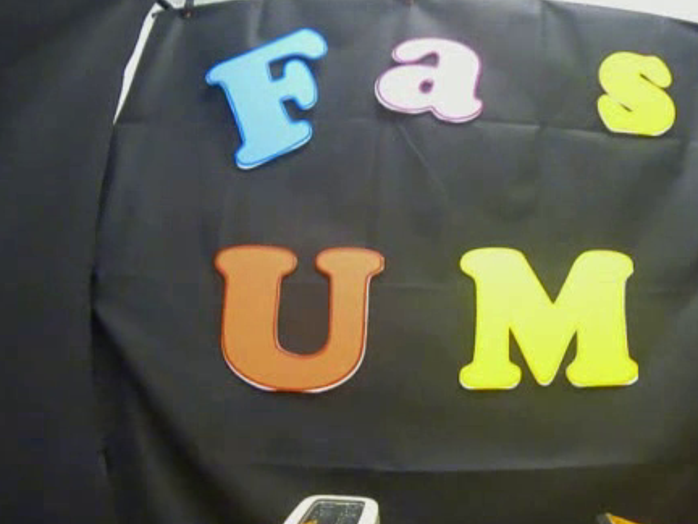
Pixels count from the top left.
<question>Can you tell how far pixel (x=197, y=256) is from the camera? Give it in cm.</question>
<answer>99.0</answer>
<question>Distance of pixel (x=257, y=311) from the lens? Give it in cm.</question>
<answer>93.6</answer>
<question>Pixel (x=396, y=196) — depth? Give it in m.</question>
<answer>0.955</answer>
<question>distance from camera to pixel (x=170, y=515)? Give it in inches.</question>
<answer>34.5</answer>
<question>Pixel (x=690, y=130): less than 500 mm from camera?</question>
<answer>No.</answer>
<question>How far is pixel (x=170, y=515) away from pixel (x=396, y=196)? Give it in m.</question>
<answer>0.837</answer>
